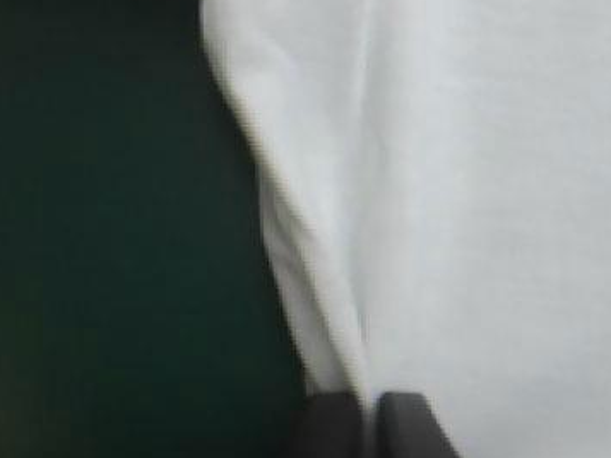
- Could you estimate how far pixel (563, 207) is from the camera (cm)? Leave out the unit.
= 13.1
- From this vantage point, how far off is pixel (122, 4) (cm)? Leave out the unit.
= 12.6
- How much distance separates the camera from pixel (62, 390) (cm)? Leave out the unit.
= 12.1
